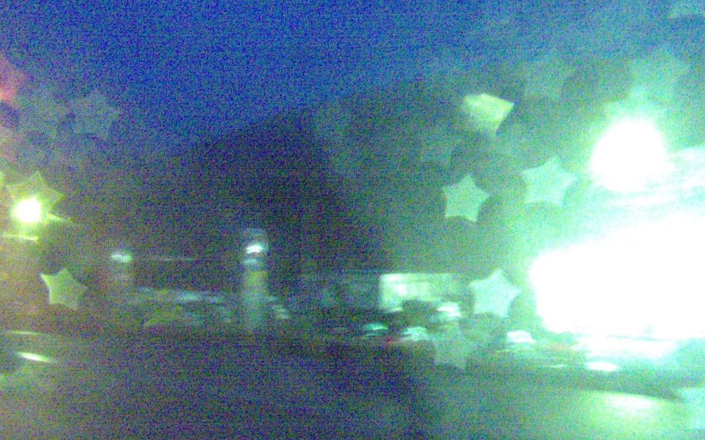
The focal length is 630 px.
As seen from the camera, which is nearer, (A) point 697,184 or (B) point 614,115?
(A) point 697,184

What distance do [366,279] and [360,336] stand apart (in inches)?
2469

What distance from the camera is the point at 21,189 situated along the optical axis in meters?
68.5

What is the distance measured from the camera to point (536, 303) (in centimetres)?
5179

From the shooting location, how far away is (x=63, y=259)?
222 ft

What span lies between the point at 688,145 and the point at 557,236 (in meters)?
21.6

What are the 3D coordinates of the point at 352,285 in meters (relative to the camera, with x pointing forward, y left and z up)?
(74.07, 0.24, -7.59)

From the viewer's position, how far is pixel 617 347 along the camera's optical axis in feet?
32.5

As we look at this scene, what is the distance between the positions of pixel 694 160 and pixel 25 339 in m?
23.3

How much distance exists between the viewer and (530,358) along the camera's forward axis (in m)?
9.94

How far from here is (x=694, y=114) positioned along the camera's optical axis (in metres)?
26.9

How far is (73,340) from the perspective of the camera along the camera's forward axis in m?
11.1

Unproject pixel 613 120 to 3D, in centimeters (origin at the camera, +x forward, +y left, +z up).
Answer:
(2722, -1057, 391)

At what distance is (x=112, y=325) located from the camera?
13.1 meters

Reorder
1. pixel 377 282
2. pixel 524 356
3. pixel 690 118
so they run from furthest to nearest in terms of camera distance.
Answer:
pixel 377 282, pixel 690 118, pixel 524 356

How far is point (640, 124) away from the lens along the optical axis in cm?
2517

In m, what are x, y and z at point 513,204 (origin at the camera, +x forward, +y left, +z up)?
(28.30, -6.89, 0.59)

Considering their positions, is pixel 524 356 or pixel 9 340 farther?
pixel 9 340

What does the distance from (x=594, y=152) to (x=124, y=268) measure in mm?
31501

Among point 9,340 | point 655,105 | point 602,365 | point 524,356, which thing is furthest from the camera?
point 655,105

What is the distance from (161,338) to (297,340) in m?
3.05

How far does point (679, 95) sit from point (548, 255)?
26854 millimetres
